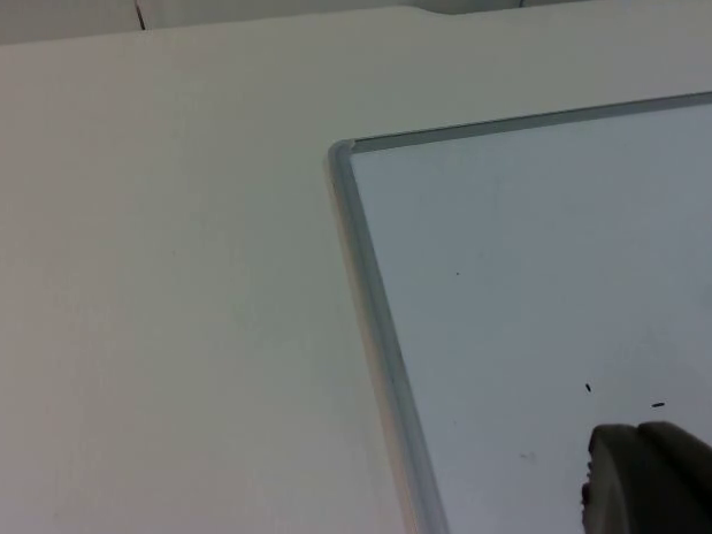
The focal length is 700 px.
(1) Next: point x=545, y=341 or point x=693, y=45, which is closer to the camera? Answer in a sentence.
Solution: Between point x=545, y=341 and point x=693, y=45, the one closer to the camera is point x=545, y=341.
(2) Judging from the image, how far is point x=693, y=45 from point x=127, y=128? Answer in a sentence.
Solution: Taking depth into account, point x=693, y=45 and point x=127, y=128 are 53.0 cm apart.
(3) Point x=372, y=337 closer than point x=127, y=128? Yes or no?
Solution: Yes.
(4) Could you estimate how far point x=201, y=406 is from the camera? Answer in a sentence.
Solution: The distance from the camera to point x=201, y=406 is 42.2 cm.
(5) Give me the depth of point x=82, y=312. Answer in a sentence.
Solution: The camera depth at point x=82, y=312 is 46.8 cm.
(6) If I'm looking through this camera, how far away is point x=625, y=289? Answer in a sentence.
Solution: The estimated depth of point x=625, y=289 from the camera is 48.1 cm.
